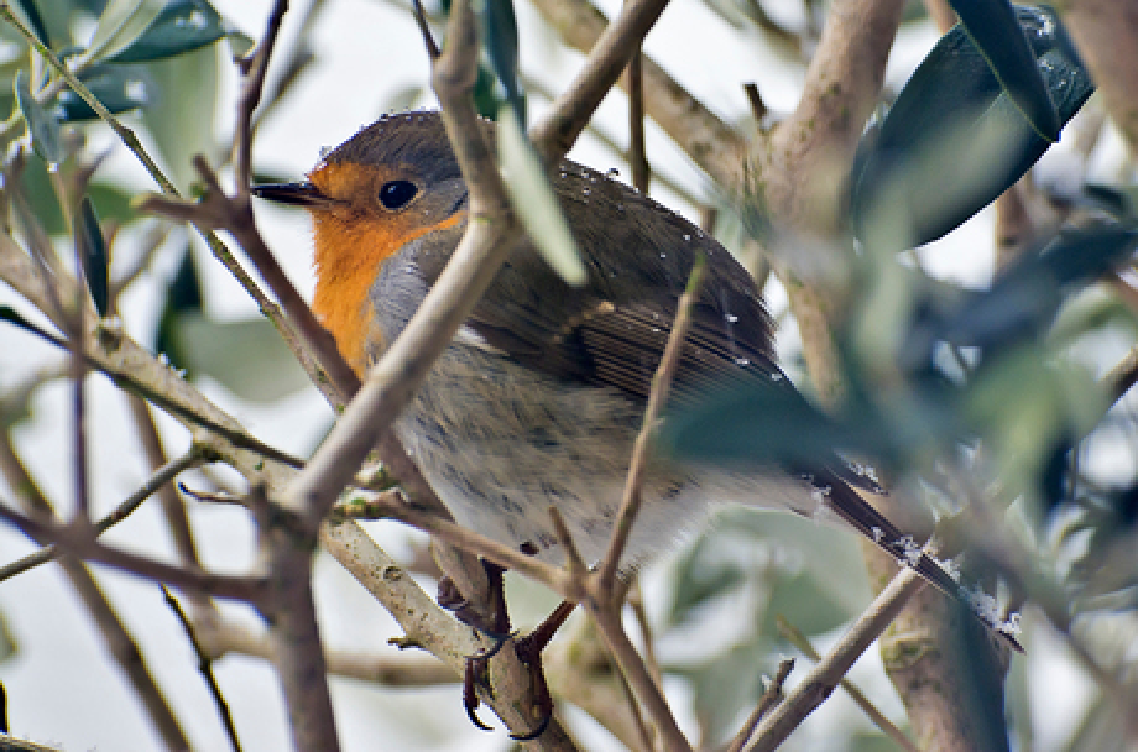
camera-to-narrow olive leaf located at (538, 201) distance - 10.4 inches
distance from camera to the thin twig located at (649, 429) - 11.3 inches
the spot at (1022, 411) observed depth - 10.5 inches
the spot at (617, 387) minus the spot at (948, 174) depth - 4.2 inches
